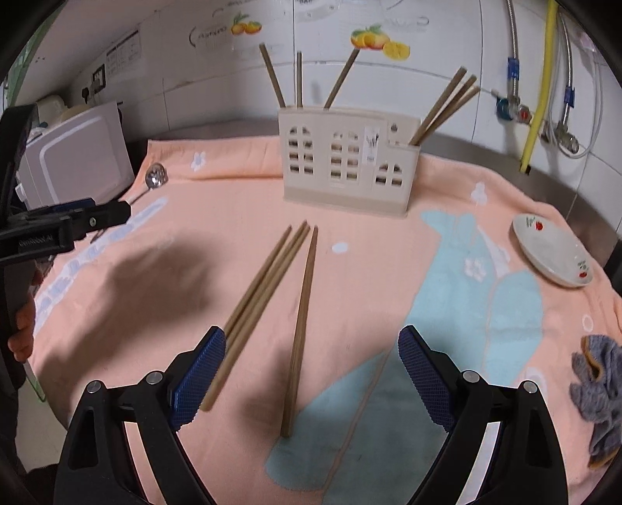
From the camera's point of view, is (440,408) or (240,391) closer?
(440,408)

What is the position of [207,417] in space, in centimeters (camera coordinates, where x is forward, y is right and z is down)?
(13.5, -7.4, 11.0)

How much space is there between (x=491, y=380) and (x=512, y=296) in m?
0.123

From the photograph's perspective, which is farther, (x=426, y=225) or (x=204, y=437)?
(x=426, y=225)

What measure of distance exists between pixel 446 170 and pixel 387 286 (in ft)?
0.870

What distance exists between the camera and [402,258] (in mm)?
261

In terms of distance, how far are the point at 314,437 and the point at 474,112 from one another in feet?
1.637

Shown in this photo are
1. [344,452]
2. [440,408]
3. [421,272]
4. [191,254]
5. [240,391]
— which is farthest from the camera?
[191,254]

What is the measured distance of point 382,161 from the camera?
0.277 meters

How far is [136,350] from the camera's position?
0.552ft

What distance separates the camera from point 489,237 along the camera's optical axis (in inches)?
11.64

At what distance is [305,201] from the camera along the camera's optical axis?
0.352m

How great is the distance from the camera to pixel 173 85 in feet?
1.186

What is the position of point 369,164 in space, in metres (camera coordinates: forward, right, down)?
(0.285, 0.076, -0.130)

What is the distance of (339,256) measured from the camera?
0.865ft

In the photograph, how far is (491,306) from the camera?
0.662ft

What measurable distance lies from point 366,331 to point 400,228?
0.171 m

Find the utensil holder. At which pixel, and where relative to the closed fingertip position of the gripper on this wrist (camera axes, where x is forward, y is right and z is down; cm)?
(348,161), offset (16.1, 4.9, -17.1)
